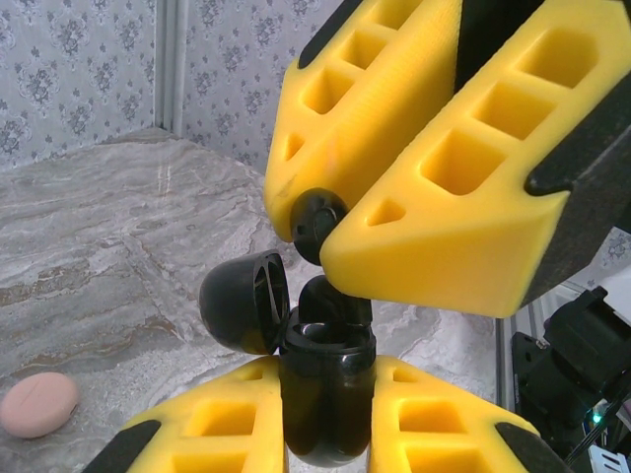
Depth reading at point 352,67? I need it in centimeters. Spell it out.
Eight centimetres
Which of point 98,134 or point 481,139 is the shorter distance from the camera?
Point 481,139
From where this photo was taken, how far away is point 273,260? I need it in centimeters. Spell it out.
Nine centimetres
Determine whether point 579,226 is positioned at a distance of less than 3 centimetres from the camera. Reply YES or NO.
NO
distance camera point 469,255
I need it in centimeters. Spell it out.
Six centimetres
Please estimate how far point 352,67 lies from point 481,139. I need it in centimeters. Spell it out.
Four centimetres
